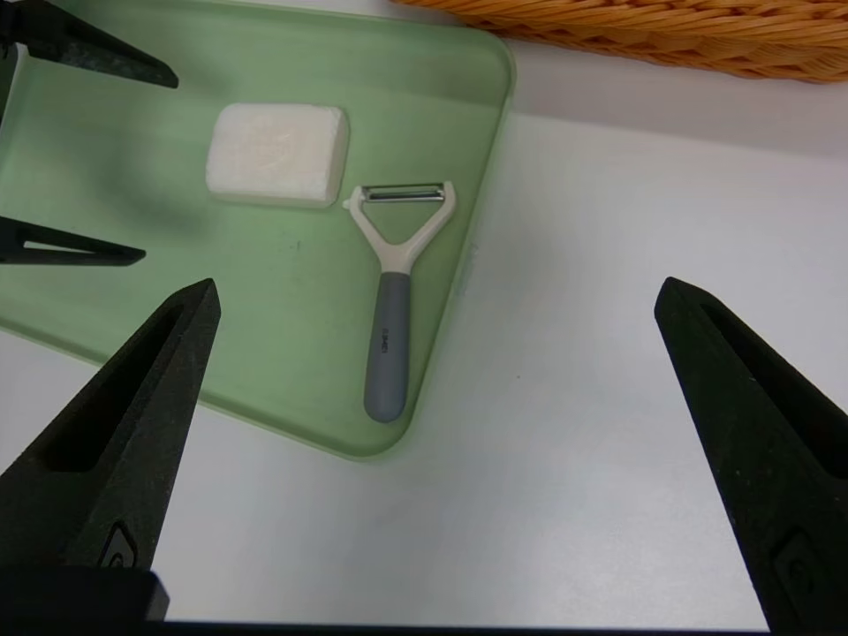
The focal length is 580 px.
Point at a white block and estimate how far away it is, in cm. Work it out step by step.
Location: (277, 151)
Edges: (210, 147), (344, 159)
Apparent size = √((344 − 210)² + (159 − 147)²) = 135 px
Actual size ≈ 8.7 cm
Distance from the camera = focal length × actual size ÷ apparent size = 580 × 8.7 ÷ 135 = 37.4 cm
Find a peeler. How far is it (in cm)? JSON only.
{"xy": [387, 363], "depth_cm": 32.2}
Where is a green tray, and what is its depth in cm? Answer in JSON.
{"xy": [96, 175], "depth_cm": 42.1}
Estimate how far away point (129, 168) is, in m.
0.414
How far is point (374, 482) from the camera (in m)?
0.335
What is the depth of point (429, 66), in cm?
36.1
